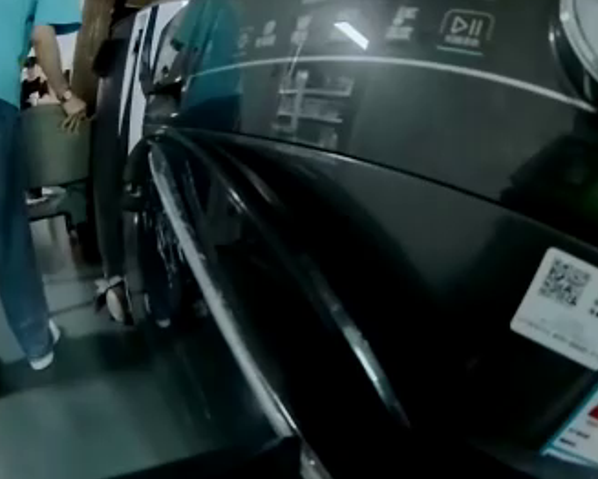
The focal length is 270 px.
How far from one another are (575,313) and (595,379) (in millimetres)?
28

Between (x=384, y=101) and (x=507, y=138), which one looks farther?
(x=384, y=101)

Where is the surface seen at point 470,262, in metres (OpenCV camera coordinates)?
(0.061, 0.006, 0.087)

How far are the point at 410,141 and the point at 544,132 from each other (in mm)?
48

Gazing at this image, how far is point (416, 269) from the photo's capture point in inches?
4.50

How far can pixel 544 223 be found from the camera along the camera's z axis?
0.067 m

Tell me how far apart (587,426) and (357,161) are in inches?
5.86

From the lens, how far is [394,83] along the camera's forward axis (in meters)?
0.104

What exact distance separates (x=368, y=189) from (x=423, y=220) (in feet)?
0.121

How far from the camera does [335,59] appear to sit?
4.84 inches

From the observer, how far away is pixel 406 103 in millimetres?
101

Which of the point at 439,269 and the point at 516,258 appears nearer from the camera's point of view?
the point at 516,258

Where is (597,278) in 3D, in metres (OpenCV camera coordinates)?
(0.092, 0.007, 0.055)

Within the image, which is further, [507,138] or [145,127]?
[145,127]

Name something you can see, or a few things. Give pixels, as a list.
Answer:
- round door [342, 329]

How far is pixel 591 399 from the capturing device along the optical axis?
0.167 feet

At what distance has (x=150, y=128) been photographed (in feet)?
1.133

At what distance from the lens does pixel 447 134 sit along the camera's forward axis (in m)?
0.090
